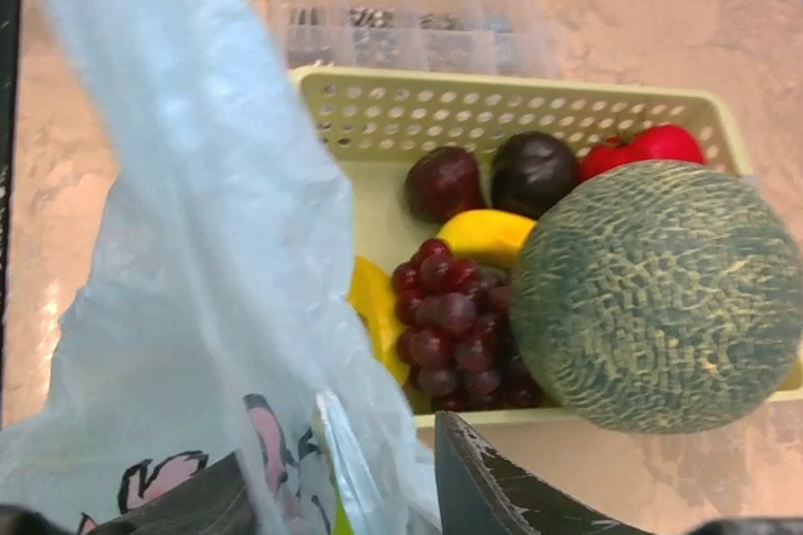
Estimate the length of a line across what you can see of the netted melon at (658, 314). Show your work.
True span ≈ 10.8 cm
Endpoints: (658, 161), (658, 431)
Span in pixels = 431 − 161 = 270 px
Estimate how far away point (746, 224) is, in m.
0.21
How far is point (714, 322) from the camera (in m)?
0.21
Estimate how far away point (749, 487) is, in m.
0.39
